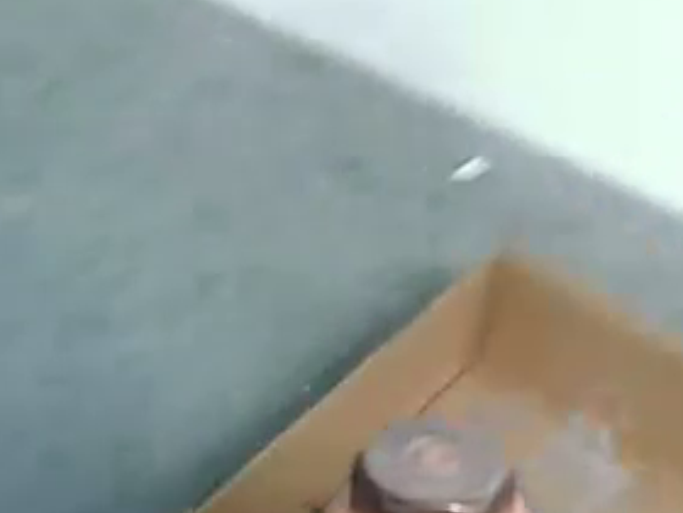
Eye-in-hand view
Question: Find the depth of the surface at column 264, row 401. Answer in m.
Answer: 0.340 m

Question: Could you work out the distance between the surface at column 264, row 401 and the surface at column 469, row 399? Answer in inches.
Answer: 2.5 in

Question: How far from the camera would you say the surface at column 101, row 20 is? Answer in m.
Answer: 0.481 m

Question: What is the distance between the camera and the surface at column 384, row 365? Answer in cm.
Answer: 30.4 cm

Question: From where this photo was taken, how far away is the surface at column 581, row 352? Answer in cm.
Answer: 32.3 cm

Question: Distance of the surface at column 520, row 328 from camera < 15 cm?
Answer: no

